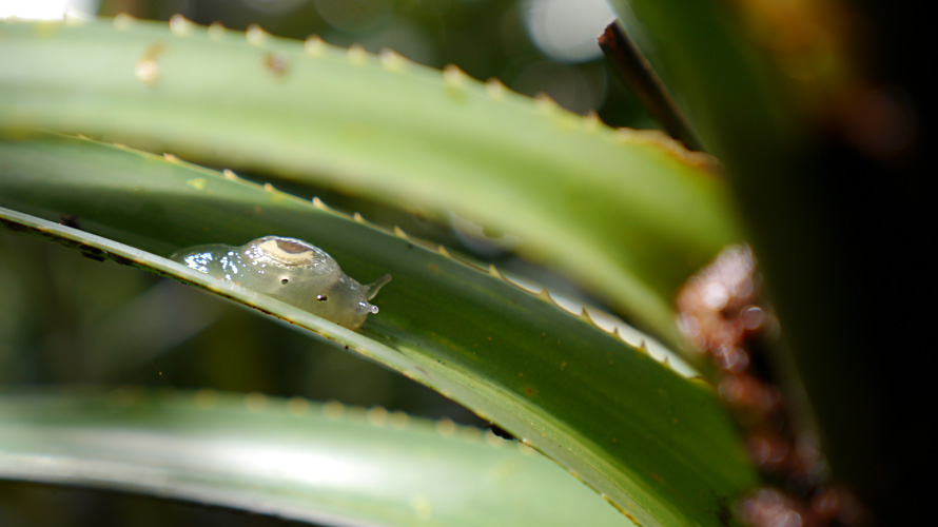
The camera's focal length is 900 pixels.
Can I get the width of the dark plant stalk? Use cm. Tell me briefly.
Somewhere near 0.4 cm.
distance camera the dark plant stalk
Use cm. Tell me briefly.
Approximately 13.0 cm.
